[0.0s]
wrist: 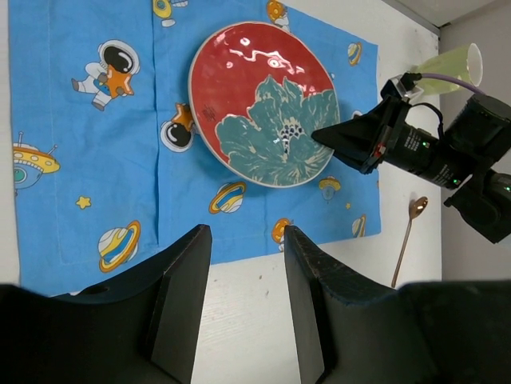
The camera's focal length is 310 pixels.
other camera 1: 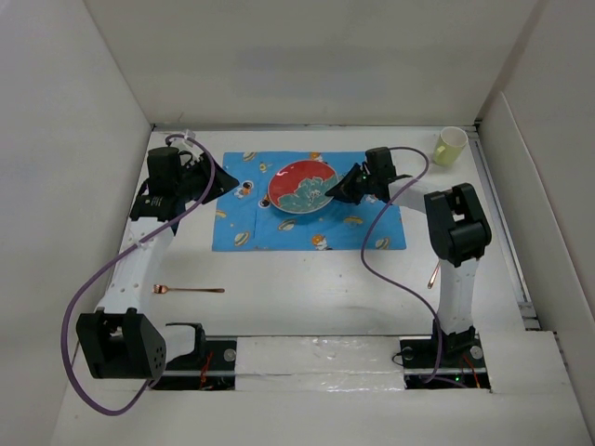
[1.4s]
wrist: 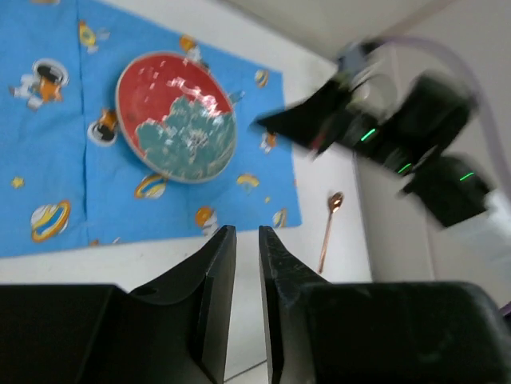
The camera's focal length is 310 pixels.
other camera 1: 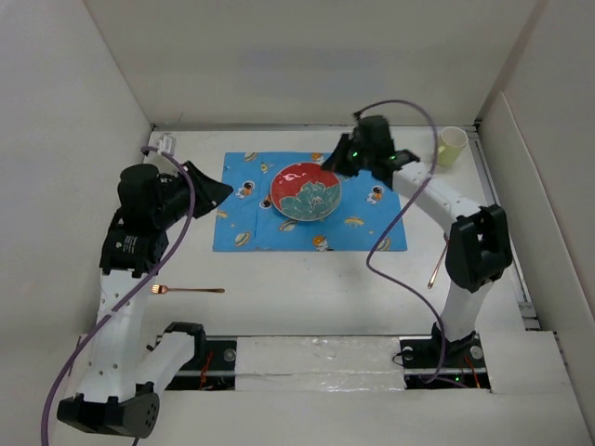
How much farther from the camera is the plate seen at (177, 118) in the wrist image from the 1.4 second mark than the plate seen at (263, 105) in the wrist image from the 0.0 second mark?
0.107 metres

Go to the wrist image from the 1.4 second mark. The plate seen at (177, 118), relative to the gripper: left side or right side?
Left

